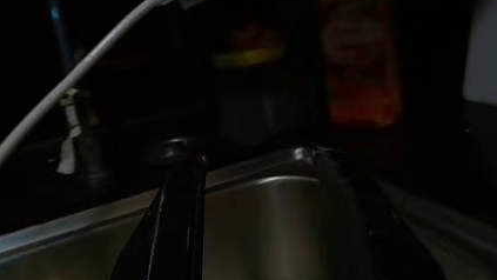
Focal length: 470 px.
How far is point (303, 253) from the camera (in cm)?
57.8
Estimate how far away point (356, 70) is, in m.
0.605
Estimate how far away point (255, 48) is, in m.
0.634
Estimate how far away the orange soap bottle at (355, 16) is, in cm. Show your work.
Real size ≈ 8.9 cm
Edges: (319, 20), (390, 14)
Size in pixels = √((390 - 319)² + (20 - 14)²) = 71 px
Depth = focal length × real size / size in pixels = 470 × 8.9 / 71 = 58.9 cm
